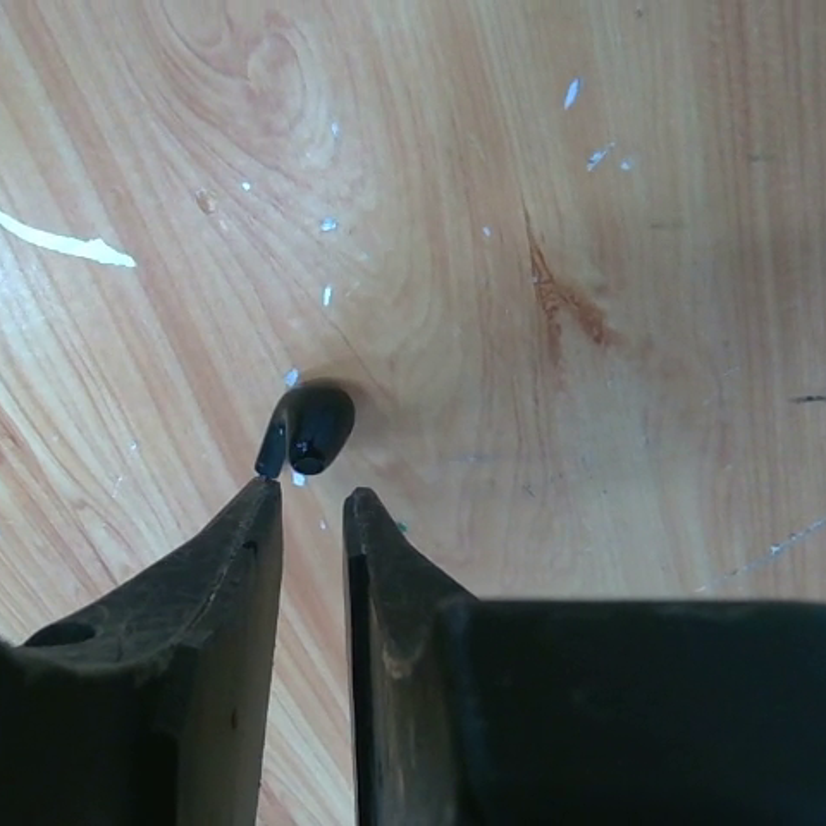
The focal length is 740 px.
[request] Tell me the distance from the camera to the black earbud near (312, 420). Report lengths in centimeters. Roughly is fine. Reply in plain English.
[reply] The black earbud near (312, 420) sits about 15 cm away.
